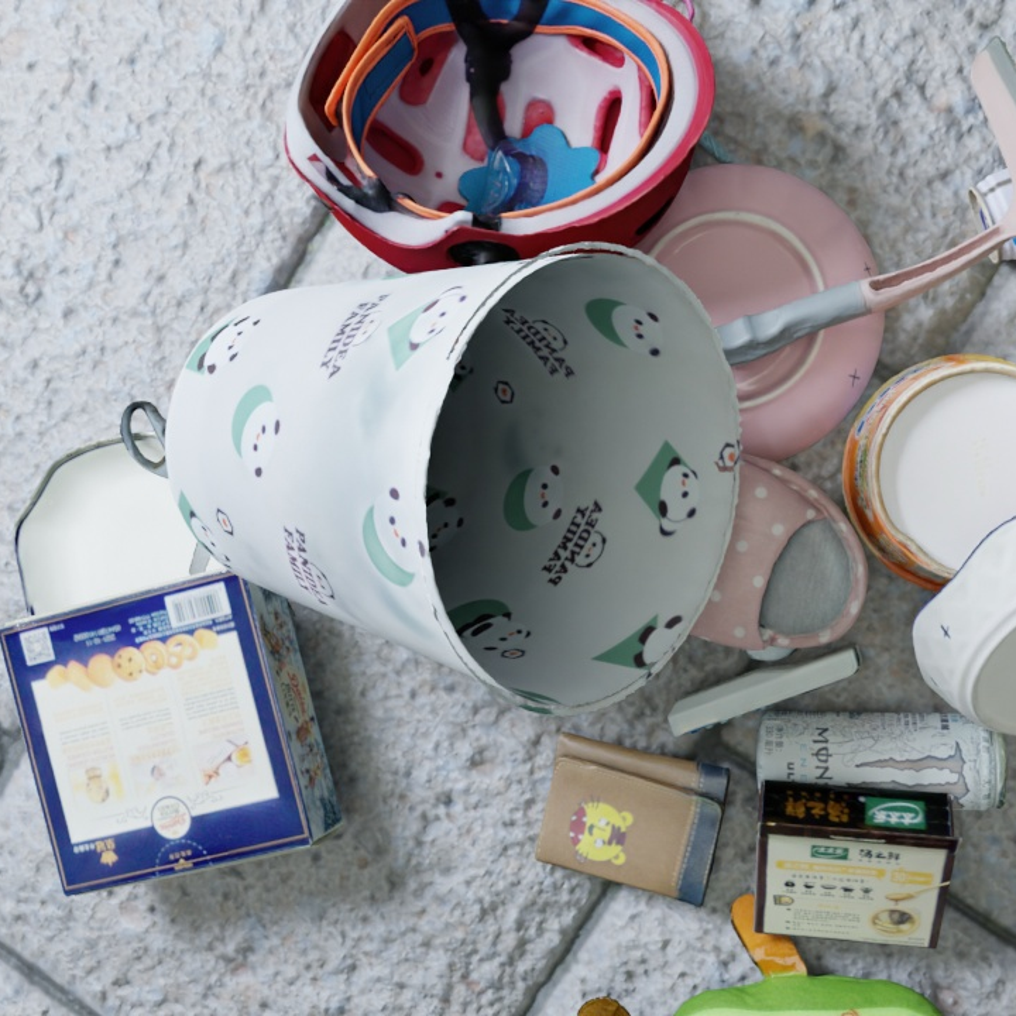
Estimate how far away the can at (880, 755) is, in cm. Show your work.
Edge pixels: (757, 735), (1005, 766)
Actual size across the line of sight ≈ 15.3 cm
Size in pixels = √((1005 − 757)² + (766 − 735)²) = 250 px
Focal length ≈ 1290 px
Depth = focal length × actual size / size in pixels = 1290 × 15.3 / 250 = 78.9 cm
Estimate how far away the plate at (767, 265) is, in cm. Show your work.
Edge pixels: (697, 167), (831, 431)
Actual size across the line of sight ≈ 18.4 cm
Size in pixels = √((831 − 697)² + (431 − 167)²) = 296 px
Depth = focal length × actual size / size in pixels = 1290 × 18.4 / 296 = 80.2 cm
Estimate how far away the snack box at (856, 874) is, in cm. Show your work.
Edge pixels: (757, 864), (954, 864)
Actual size across the line of sight ≈ 11.7 cm
Size in pixels = 954 − 757 = 197 px
Depth = focal length × actual size / size in pixels = 1290 × 11.7 / 197 = 76.6 cm
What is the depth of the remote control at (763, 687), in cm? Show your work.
Edge pixels: (667, 721), (859, 655)
Actual size across the line of sight ≈ 12.6 cm
Size in pixels = √((859 − 667)² + (721 − 655)²) = 203 px
Depth = focal length × actual size / size in pixels = 1290 × 12.6 / 203 = 80.1 cm
